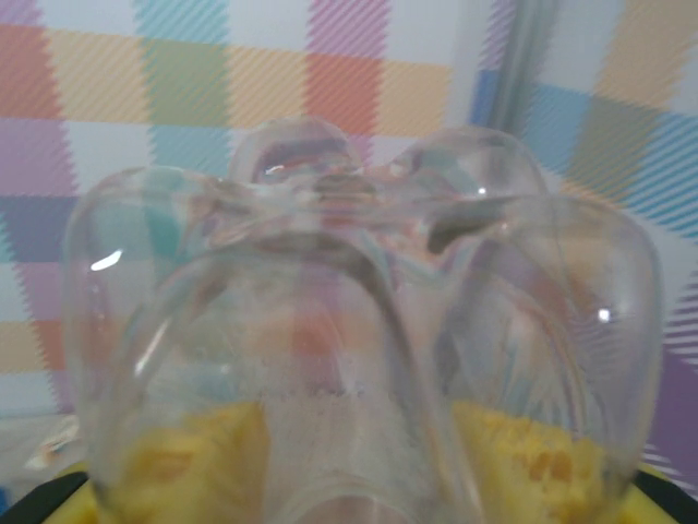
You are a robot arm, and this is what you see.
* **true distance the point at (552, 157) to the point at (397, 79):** 203 mm
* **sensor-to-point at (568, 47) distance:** 460 mm
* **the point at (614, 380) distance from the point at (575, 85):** 334 mm
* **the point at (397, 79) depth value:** 514 mm
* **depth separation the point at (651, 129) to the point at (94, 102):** 86 mm
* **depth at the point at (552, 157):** 489 mm
